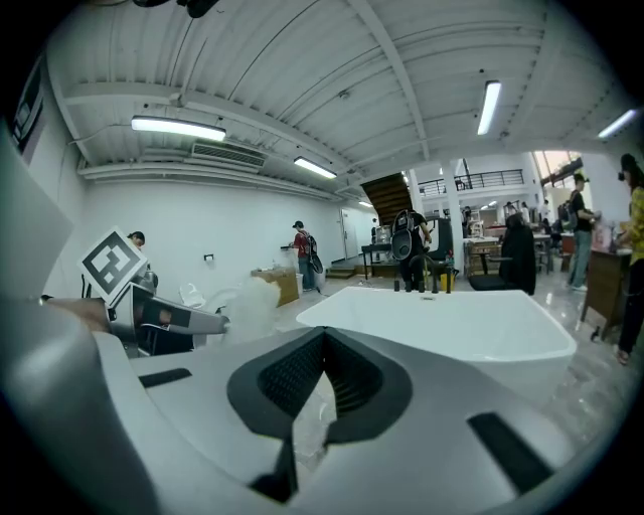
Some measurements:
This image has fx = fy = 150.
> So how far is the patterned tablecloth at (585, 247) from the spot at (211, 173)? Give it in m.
I don't see a patterned tablecloth.
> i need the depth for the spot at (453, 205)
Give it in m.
Estimated at 2.50 m.
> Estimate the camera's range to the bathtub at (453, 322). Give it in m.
About 0.79 m from the camera.
